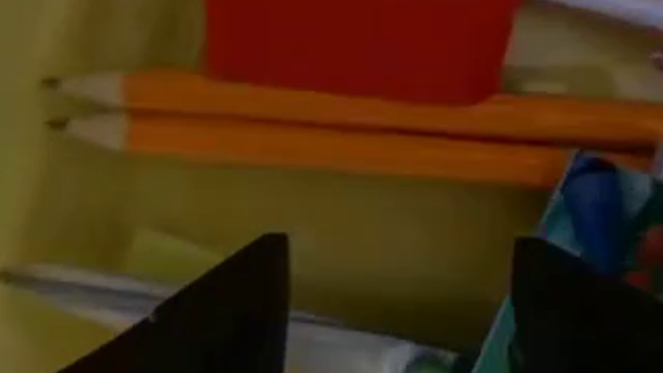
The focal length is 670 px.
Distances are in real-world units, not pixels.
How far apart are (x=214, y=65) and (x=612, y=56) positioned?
0.068 meters

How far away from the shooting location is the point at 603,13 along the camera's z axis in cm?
10.8

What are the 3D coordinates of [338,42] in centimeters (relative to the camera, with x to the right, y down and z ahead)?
(0.1, -2.3, 10.7)

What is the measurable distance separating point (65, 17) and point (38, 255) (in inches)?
1.75

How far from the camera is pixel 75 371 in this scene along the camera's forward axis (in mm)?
64

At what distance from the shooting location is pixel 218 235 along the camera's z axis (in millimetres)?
125

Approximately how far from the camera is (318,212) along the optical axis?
0.402 feet

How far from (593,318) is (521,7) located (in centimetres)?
5.4

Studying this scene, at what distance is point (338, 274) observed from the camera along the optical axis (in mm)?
126

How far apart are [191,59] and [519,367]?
2.94 inches

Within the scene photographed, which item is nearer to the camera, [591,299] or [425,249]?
[591,299]

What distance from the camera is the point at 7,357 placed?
0.438 feet

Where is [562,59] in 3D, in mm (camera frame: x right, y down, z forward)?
(40, -22, 113)

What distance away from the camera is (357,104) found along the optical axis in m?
0.111

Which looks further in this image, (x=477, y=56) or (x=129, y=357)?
(x=477, y=56)

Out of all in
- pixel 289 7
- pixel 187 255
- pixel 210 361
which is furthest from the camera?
pixel 187 255

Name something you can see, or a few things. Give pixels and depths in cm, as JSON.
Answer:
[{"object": "red block", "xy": [359, 30], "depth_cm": 10.5}, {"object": "green-handled scissors", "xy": [330, 367], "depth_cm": 12.0}]

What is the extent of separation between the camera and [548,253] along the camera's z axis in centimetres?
9.5
